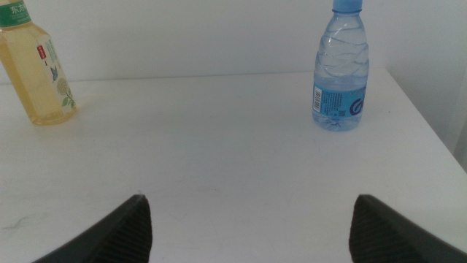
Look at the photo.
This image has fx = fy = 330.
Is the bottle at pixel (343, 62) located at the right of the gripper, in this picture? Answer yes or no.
Yes.
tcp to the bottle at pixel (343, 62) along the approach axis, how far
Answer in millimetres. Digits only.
299
